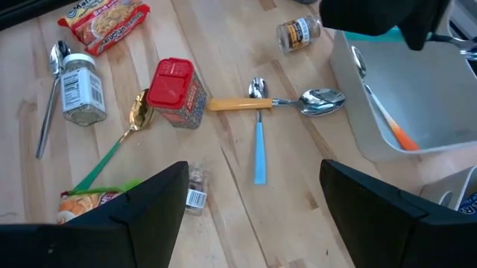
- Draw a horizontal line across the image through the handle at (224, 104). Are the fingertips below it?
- yes
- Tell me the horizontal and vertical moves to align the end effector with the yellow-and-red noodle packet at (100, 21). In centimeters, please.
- 24 centimetres to the left, 9 centimetres up
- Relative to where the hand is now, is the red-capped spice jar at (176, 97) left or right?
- left
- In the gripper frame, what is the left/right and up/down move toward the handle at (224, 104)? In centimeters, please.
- 3 centimetres to the left, 3 centimetres down
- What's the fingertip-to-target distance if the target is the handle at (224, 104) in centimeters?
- about 25 centimetres
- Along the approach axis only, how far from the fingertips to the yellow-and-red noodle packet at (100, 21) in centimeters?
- about 35 centimetres
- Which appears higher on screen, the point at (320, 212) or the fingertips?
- the fingertips
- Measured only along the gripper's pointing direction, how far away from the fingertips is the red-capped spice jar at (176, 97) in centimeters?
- about 19 centimetres
